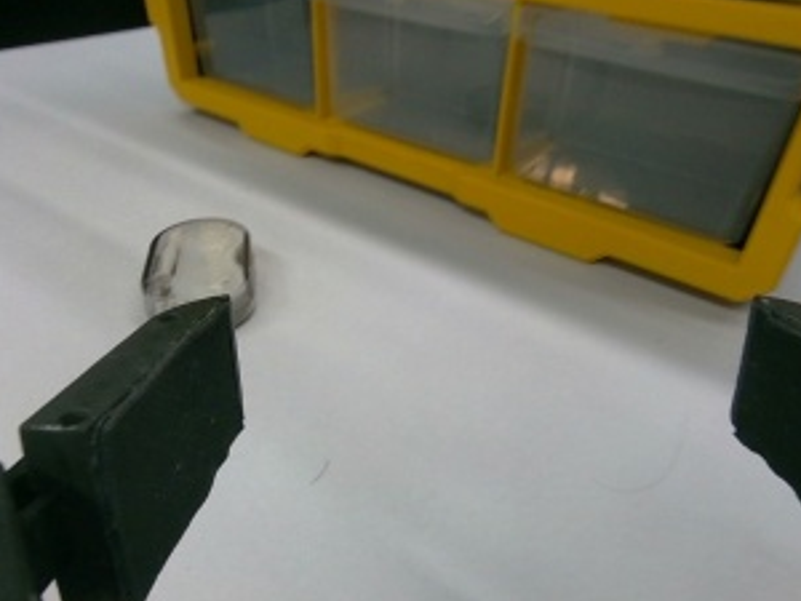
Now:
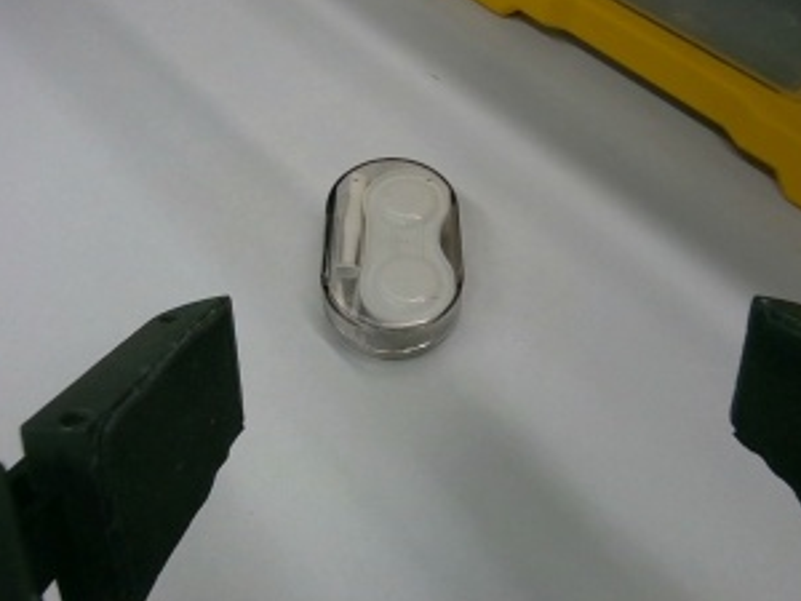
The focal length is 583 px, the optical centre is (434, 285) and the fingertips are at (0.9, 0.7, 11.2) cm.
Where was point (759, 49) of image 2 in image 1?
[457, 142]
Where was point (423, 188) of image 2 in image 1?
[224, 231]
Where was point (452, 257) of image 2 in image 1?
[243, 264]
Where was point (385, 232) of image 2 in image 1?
[195, 256]
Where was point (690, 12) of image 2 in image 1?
[414, 129]
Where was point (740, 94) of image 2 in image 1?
[452, 169]
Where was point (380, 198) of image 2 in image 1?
[192, 240]
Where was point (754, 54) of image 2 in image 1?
[455, 146]
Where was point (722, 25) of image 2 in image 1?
[433, 133]
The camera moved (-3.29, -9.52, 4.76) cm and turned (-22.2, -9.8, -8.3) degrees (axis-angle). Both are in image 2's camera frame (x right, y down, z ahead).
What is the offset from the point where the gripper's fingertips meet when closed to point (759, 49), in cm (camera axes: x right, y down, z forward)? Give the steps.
Match in image 1: (457, 142)
Lens distortion: small
With the camera's turn undone = (457, 142) rotated by (22.2, 9.8, 8.3) degrees = (619, -132)
Shift in y = -132 - 49 = -181 px
Pixels from centre = -132 - 285 = -417 px
Depth = (focal length * move down - pixels from centre * move ahead) / shift = (583 * (-9.52) - (-417) * 4.76) / (-181) = (-5550.16 - (-1984.92)) / (-181) = -3565.24 / (-181) = 19.7 cm
Right of the camera ~ 11.1 cm
Down from the camera ~ -8.1 cm
Offset = (right, down, depth) - fingertips = (11.1, -8.1, 19.7) - (0.9, 0.7, 11.2) = (10.2, -8.8, 8.5) cm
Between the fingers? no
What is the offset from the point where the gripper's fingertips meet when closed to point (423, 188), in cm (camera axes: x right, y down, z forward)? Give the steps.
Match in image 1: (224, 231)
Lens distortion: small
With the camera's turn undone = (224, 231) rotated by (22.2, 9.8, 8.3) degrees = (341, -36)
Shift in y = -36 - 188 = -224 px
Pixels from centre = -36 - 285 = -321 px
Depth = (focal length * move down - pixels from centre * move ahead) / shift = (583 * (-9.52) - (-321) * 4.76) / (-224) = (-5550.16 - (-1527.96)) / (-224) = -4022.2 / (-224) = 18.0 cm
Right of the camera = (x - centre x) * depth / focal length = (423 - 434) * 18.0 / 583 = -0.3 cm
Down from the camera = (y - centre y) * depth / focal length = (188 - 285) * 18.0 / 583 = -3.0 cm
Offset = (right, down, depth) - fingertips = (-0.3, -3.0, 18.0) - (0.9, 0.7, 11.2) = (-1.2, -3.7, 6.8) cm
Between the fingers? no
